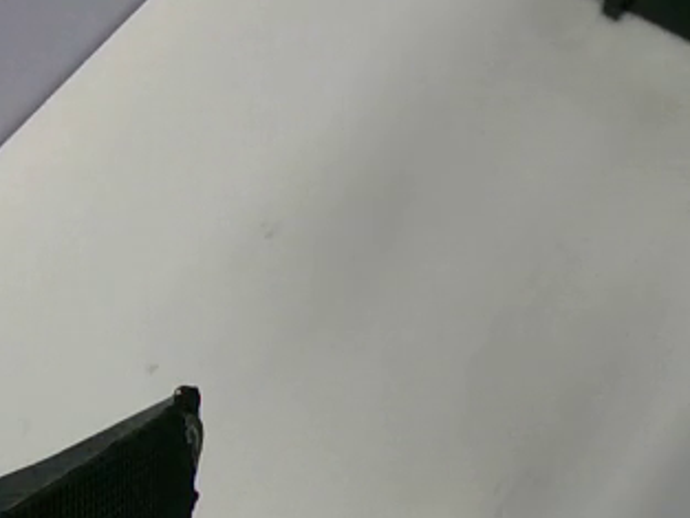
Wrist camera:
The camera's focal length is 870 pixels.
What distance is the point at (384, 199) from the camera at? It's roughly 41.6 cm from the lens.
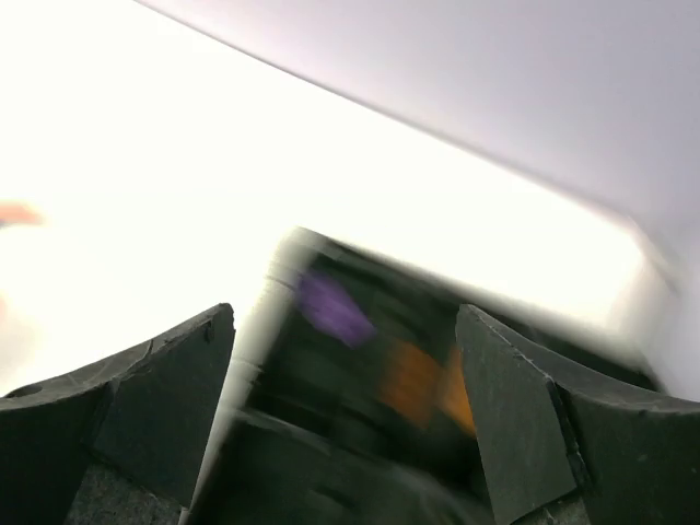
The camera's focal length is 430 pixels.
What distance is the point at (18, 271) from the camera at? It's roughly 45.7 cm from the lens.
